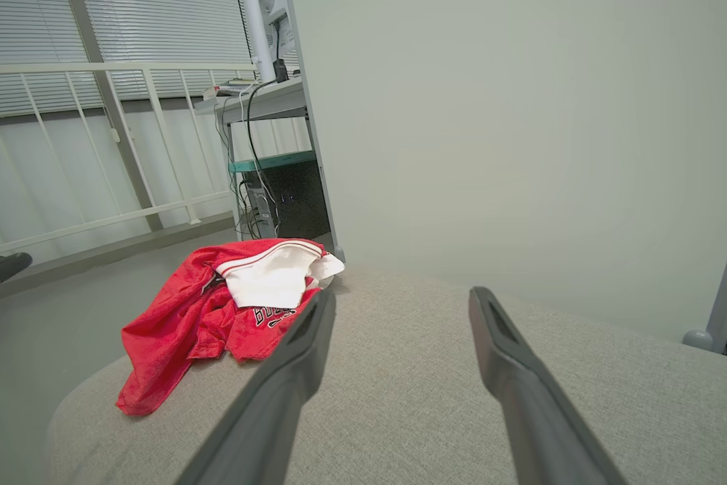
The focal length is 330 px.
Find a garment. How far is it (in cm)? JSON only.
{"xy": [234, 295], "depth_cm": 42.4}
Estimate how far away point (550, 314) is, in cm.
40.6
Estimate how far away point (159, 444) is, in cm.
28.0
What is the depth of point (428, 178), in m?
0.776
